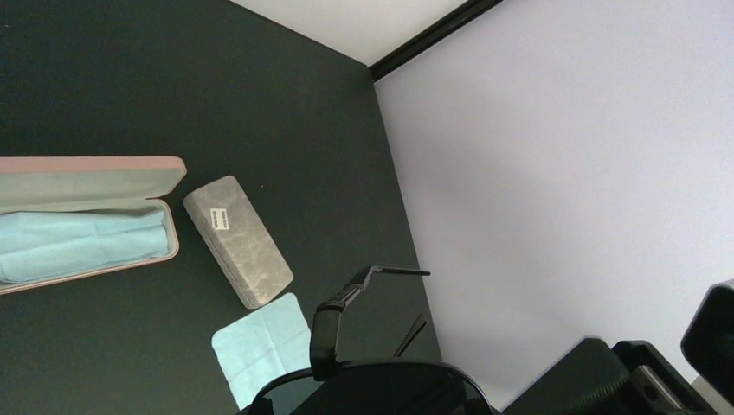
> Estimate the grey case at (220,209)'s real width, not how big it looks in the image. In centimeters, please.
7.0
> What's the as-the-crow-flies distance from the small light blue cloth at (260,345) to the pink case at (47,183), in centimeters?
28.5
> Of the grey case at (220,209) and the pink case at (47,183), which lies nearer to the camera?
pink case
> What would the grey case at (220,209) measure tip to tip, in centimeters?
15.9
